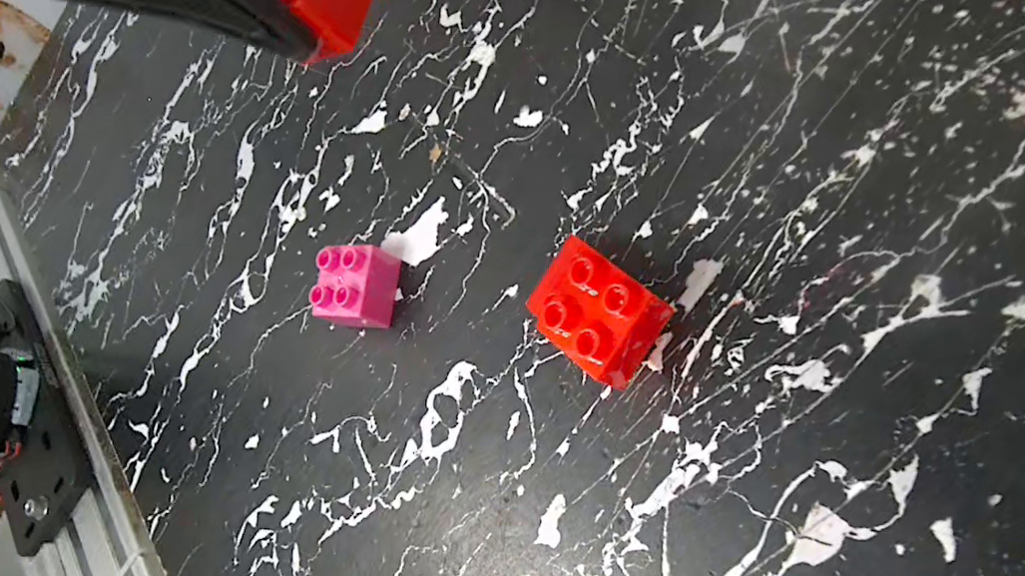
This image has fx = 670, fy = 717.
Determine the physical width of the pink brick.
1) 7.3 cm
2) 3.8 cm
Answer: 2)
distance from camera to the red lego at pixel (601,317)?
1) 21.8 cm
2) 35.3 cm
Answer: 1)
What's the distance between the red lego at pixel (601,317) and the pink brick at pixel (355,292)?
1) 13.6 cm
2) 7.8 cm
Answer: 1)
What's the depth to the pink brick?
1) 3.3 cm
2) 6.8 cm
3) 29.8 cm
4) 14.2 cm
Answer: 3)
